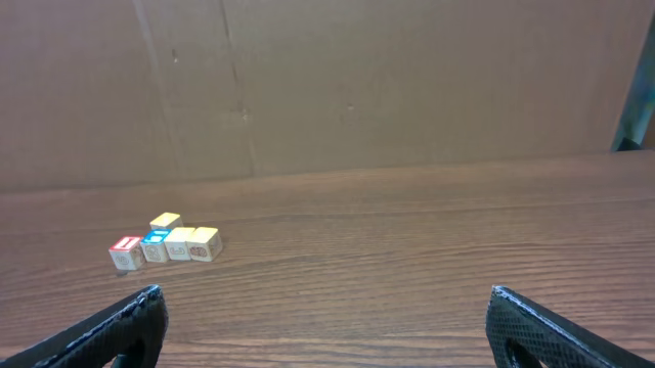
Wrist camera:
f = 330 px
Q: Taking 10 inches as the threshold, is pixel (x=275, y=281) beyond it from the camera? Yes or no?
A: yes
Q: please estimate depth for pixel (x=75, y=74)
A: 23 inches
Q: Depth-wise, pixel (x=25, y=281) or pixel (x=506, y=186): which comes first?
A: pixel (x=25, y=281)
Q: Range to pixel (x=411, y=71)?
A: 22 inches
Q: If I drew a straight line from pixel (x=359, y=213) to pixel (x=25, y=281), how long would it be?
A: 17 inches
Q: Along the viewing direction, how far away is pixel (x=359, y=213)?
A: 19 inches
